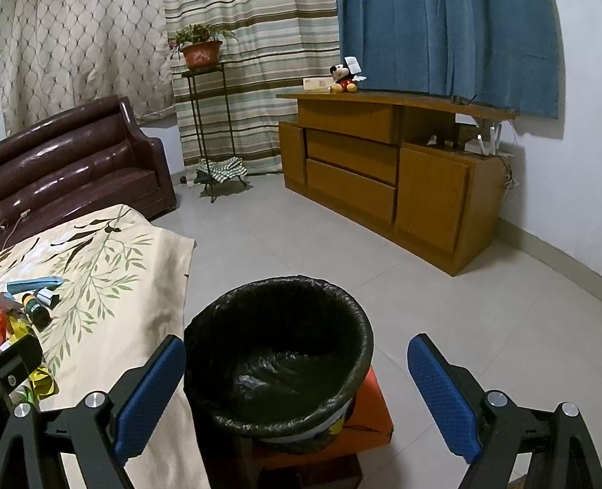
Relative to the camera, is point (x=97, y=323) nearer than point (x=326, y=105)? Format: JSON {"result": true}
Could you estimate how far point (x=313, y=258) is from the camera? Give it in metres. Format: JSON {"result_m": 1.336}
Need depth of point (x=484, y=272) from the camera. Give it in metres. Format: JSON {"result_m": 1.130}
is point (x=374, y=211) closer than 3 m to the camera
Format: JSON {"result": true}
